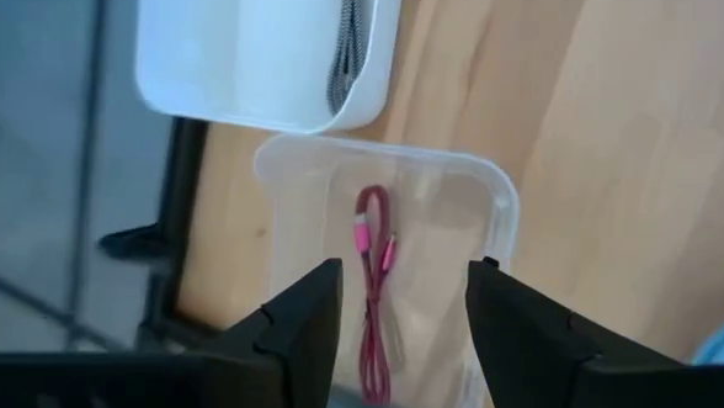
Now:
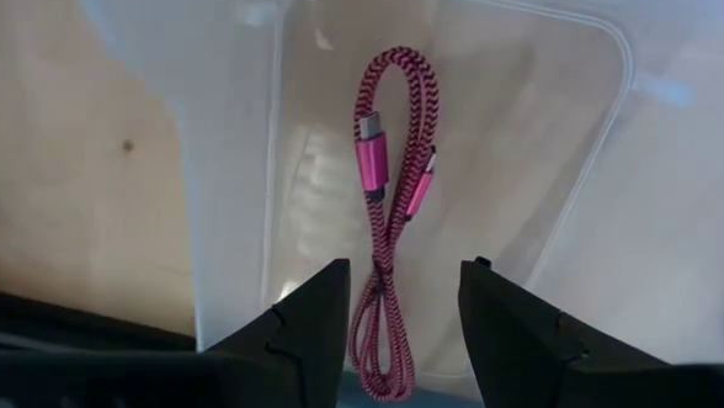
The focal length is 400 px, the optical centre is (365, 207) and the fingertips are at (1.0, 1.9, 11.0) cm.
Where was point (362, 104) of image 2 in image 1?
[358, 208]
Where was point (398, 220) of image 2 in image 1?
[381, 273]
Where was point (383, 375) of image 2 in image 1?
[377, 391]
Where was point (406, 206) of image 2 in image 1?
[383, 263]
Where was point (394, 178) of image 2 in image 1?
[375, 247]
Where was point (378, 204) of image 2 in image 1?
[367, 260]
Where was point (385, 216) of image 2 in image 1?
[373, 270]
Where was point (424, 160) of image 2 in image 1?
[388, 236]
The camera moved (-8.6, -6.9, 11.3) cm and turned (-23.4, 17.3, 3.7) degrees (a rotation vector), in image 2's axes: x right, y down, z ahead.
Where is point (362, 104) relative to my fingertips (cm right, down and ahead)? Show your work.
Same point in image 1: (358, 208)
Lens distortion: small
Corrected for the turn = (358, 208) rotated by (23.4, -17.3, -3.7) degrees = (219, 34)
Disparity in x = 219 - 362 = -143 px
Pixels from centre = 219 - 365 = -146 px
Depth = (focal length * move right - pixels from centre * move ahead) / disparity = (400 * (-8.6) - (-146) * 11.3) / (-143) = (-3440 - (-1649.8)) / (-143) = -1790.2 / (-143) = 12.5 cm
Right of the camera = (x - centre x) * depth / focal length = (362 - 365) * 12.5 / 400 = -0.1 cm
Down from the camera = (y - centre y) * depth / focal length = (104 - 207) * 12.5 / 400 = -3.2 cm
Offset = (right, down, depth) - fingertips = (-0.1, -3.2, 12.5) - (1.0, 1.9, 11.0) = (-1.1, -5.1, 1.5) cm
Between the fingers? no
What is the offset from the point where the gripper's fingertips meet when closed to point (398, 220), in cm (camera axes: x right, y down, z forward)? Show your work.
Same point in image 1: (381, 273)
Lens distortion: small
Corrected for the turn = (381, 273) rotated by (23.4, -17.3, -3.7) degrees = (254, 108)
Disparity in x = 254 - 398 = -144 px
Pixels from centre = 254 - 365 = -111 px
Depth = (focal length * move right - pixels from centre * move ahead) / disparity = (400 * (-8.6) - (-111) * 11.3) / (-144) = (-3440 - (-1254.3)) / (-144) = -2185.7 / (-144) = 15.2 cm
Right of the camera = (x - centre x) * depth / focal length = (398 - 365) * 15.2 / 400 = 1.3 cm
Down from the camera = (y - centre y) * depth / focal length = (220 - 207) * 15.2 / 400 = 0.5 cm
Offset = (right, down, depth) - fingertips = (1.3, 0.5, 15.2) - (1.0, 1.9, 11.0) = (0.3, -1.4, 4.2) cm
Between the fingers? no
